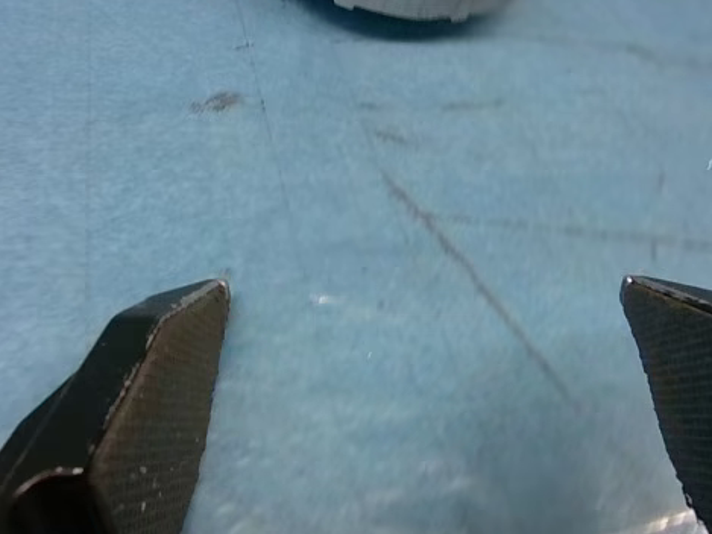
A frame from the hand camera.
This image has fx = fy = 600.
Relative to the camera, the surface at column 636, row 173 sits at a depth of 15.5 centimetres.
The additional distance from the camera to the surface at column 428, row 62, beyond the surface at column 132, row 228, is 5.1 centimetres.
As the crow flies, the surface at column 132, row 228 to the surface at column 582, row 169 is 10.8 centimetres.
